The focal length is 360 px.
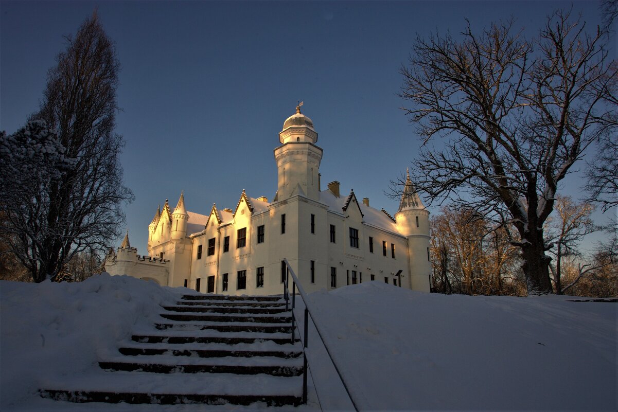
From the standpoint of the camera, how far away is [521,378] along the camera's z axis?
5.62m

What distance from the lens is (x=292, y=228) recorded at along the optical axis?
25.8m

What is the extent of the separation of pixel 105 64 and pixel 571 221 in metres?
37.6

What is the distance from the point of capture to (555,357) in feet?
21.0

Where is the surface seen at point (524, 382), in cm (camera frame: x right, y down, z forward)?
(326, 268, 550)

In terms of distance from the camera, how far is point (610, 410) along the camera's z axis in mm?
4910

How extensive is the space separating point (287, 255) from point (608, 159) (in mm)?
18319

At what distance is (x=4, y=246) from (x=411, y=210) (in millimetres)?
33044

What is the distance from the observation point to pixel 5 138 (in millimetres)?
8914

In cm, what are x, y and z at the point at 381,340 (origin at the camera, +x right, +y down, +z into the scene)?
(134, 250, 678)

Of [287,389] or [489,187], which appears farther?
[489,187]

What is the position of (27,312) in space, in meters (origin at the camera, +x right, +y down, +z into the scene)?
(-4.40, 1.66, 5.68)

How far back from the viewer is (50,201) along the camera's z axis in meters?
14.0

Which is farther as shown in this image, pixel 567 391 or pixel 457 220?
pixel 457 220

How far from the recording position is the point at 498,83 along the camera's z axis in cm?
1455

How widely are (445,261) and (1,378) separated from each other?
44.3 meters

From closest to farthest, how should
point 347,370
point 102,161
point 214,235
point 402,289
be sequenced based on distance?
point 347,370, point 402,289, point 102,161, point 214,235

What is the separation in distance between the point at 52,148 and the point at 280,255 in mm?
17493

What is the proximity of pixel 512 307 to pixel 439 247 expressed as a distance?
38117 millimetres

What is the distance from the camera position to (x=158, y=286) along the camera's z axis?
8.97 metres

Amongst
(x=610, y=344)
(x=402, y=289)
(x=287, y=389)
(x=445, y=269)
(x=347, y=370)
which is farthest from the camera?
(x=445, y=269)

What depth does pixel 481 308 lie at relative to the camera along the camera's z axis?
9.03m

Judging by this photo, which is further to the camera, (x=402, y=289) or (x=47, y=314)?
(x=402, y=289)
